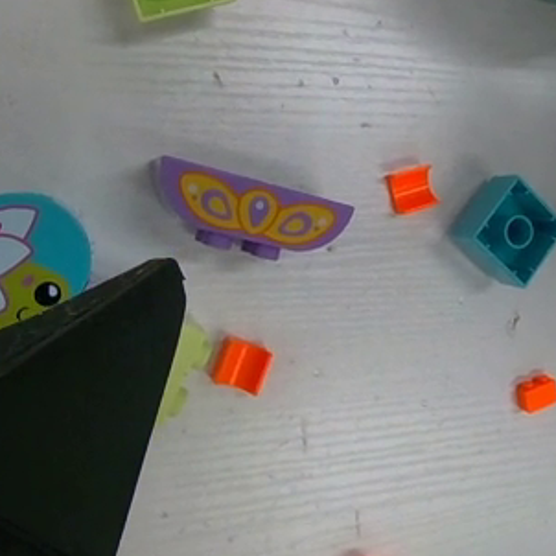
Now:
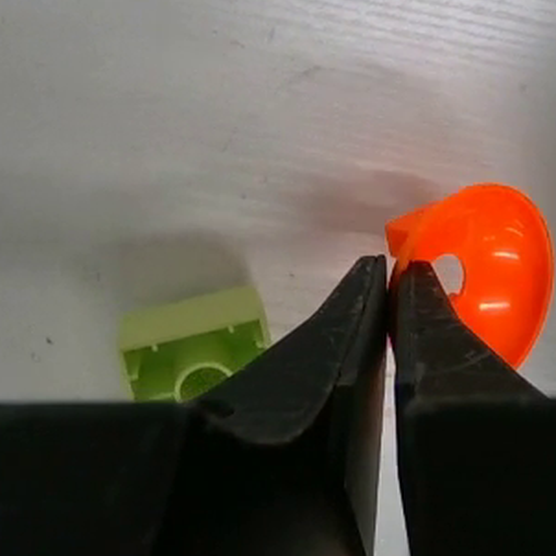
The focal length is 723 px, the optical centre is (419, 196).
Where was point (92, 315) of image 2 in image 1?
out of view
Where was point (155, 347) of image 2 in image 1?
out of view
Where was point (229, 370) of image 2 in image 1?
out of view
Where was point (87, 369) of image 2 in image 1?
out of view
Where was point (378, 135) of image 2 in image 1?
out of view
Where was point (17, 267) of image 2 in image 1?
out of view
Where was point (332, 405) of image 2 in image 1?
on the gripper
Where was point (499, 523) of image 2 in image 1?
on the gripper
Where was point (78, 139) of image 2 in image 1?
out of view
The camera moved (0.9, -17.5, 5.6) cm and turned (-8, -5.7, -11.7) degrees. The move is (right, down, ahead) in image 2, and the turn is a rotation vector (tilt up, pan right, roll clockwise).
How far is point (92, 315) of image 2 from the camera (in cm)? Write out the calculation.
Same point in image 1: out of view, so can't triangulate
Depth by eye ≈ 16.8 cm
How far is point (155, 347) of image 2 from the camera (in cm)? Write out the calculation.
Same point in image 1: out of view, so can't triangulate
Depth by eye ≈ 15.2 cm
